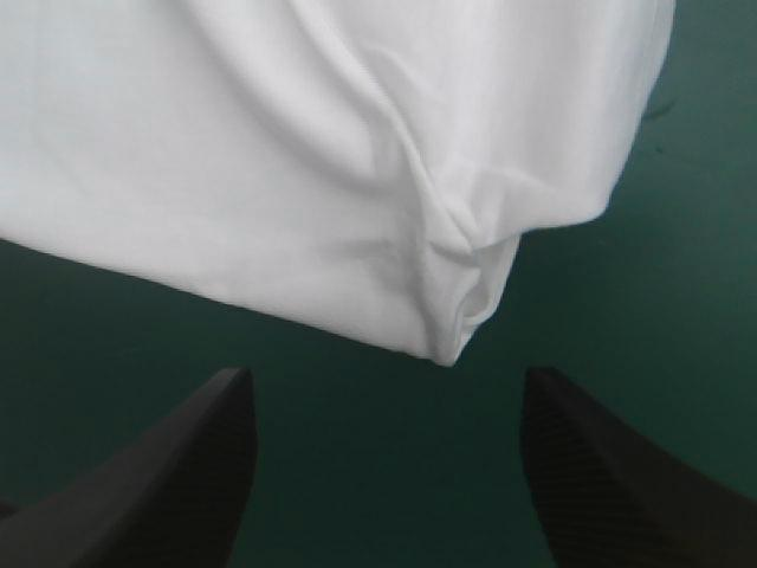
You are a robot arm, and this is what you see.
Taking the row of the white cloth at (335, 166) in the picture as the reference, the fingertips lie below it.
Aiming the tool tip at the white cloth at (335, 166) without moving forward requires 1.4 cm to the left and 3.8 cm up.
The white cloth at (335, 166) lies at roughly 16.8 cm from the camera.
